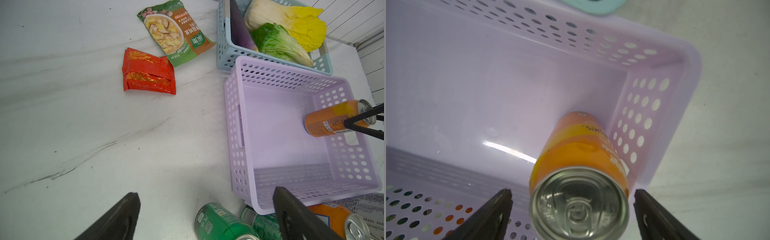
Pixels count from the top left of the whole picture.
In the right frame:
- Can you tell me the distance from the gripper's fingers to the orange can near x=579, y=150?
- Distance is 4.0 cm.
